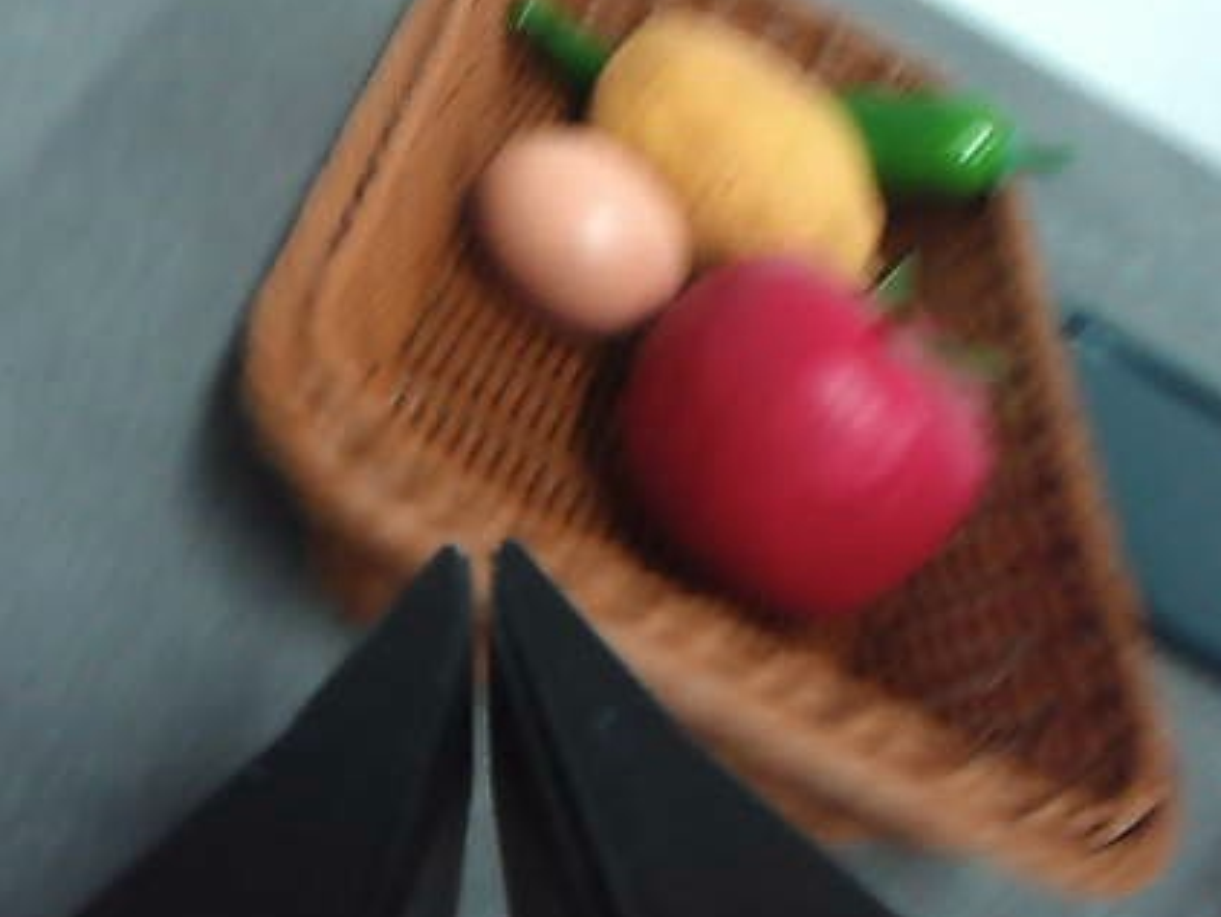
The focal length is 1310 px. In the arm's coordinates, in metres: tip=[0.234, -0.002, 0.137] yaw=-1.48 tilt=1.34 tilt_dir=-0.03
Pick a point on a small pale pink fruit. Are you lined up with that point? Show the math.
Small pale pink fruit: at (583, 229)
Where the gripper would land, going straight down: below the image
Offset right in the image ≈ 0.059 m
Offset up in the image ≈ 0.181 m
Image right, in the arm's axes = (cos(yaw), sin(yaw)) = (cos(-1.48), sin(-1.48)) = (0.091, -0.996)
Image up, in the arm's axes = (-sin(yaw), cos(yaw)) = (0.996, 0.091)
Move = offset right × image right + offset up × image up = 0.059 × (0.091, -0.996) + 0.181 × (0.996, 0.091) = (0.186, -0.042) m
New position = tip + move = (0.234, -0.002) + (0.186, -0.042) = (0.420, -0.044) m
Length of the move = √(0.186² + (-0.042)²) = 0.191 m
Lined up (within 0.02 m)? 0.191 ≥ 0.02, so no
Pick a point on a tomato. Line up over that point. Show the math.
Tomato: at (802, 432)
Where the gripper would land, going straight down: below the image
Offset right in the image ≈ 0.092 m
Offset up in the image ≈ 0.107 m
Image right, in the arm's axes = (cos(yaw), sin(yaw)) = (cos(-1.48), sin(-1.48)) = (0.091, -0.996)
Image up, in the arm's axes = (-sin(yaw), cos(yaw)) = (0.996, 0.091)
Move = offset right × image right + offset up × image up = 0.092 × (0.091, -0.996) + 0.107 × (0.996, 0.091) = (0.115, -0.082) m
New position = tip + move = (0.234, -0.002) + (0.115, -0.082) = (0.349, -0.084) m
Length of the move = √(0.115² + (-0.082)²) = 0.141 m
Lined up before the move (within 0.02 m)? 0.141 ≥ 0.02, so no
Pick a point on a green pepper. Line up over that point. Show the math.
Green pepper: at (941, 137)
Where the gripper would land, going straight down: below the image
Offset right in the image ≈ 0.173 m
Offset up in the image ≈ 0.265 m
Image right, in the arm's axes = (cos(yaw), sin(yaw)) = (cos(-1.48), sin(-1.48)) = (0.091, -0.996)
Image up, in the arm's axes = (-sin(yaw), cos(yaw)) = (0.996, 0.091)
Move = offset right × image right + offset up × image up = 0.173 × (0.091, -0.996) + 0.265 × (0.996, 0.091) = (0.280, -0.148) m
New position = tip + move = (0.234, -0.002) + (0.280, -0.148) = (0.514, -0.150) m
Length of the move = √(0.280² + (-0.148)²) = 0.317 m
Lined up before the move (within 0.02 m)? 0.317 ≥ 0.02, so no
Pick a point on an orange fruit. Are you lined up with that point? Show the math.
Orange fruit: at (742, 143)
Where the gripper would land, going straight down: below the image
Offset right in the image ≈ 0.098 m
Offset up in the image ≈ 0.220 m
Image right, in the arm's axes = (cos(yaw), sin(yaw)) = (cos(-1.48), sin(-1.48)) = (0.091, -0.996)
Image up, in the arm's axes = (-sin(yaw), cos(yaw)) = (0.996, 0.091)
Move = offset right × image right + offset up × image up = 0.098 × (0.091, -0.996) + 0.220 × (0.996, 0.091) = (0.228, -0.078) m
New position = tip + move = (0.234, -0.002) + (0.228, -0.078) = (0.462, -0.080) m
Length of the move = √(0.228² + (-0.078)²) = 0.241 m
Lined up (within 0.02 m)? 0.241 ≥ 0.02, so no
